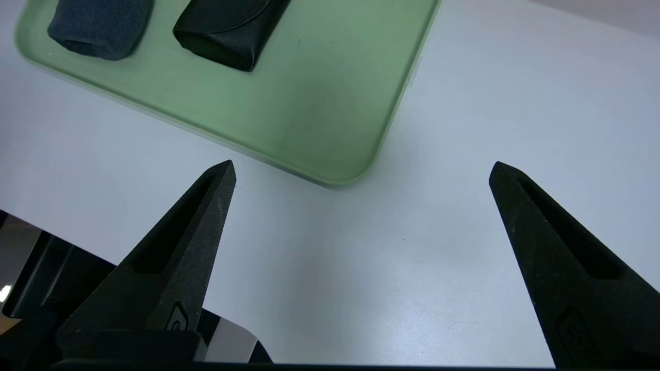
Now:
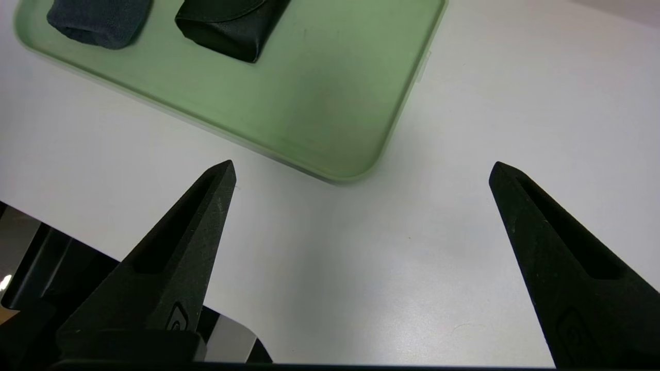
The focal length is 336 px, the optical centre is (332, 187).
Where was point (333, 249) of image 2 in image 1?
[330, 251]
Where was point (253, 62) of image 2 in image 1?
[249, 70]
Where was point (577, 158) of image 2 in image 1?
[565, 159]
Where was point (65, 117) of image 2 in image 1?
[65, 127]
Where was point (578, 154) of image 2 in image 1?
[566, 154]
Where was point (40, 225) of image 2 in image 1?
[40, 234]
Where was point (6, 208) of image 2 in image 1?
[7, 217]
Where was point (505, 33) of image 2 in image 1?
[492, 38]
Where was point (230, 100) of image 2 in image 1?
[227, 108]
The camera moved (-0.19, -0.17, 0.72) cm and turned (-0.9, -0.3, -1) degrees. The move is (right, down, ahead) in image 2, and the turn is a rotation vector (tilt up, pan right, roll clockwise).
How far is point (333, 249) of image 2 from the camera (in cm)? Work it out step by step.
Same point in image 1: (330, 251)
Lens distortion: small
Without the rotation = (330, 251) rotated by (0.9, 0.3, 1) degrees = (331, 246)
Disparity in y = 246 - 249 = -3 px, too small to triangulate
Estimated depth ≈ 28.2 cm
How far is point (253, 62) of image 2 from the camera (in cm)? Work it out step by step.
Same point in image 1: (249, 70)
Lens distortion: small
Without the rotation = (249, 70) rotated by (0.9, 0.3, 1) degrees = (253, 63)
Disparity in y = 63 - 62 = 1 px, too small to triangulate
Estimated depth ≈ 30.2 cm
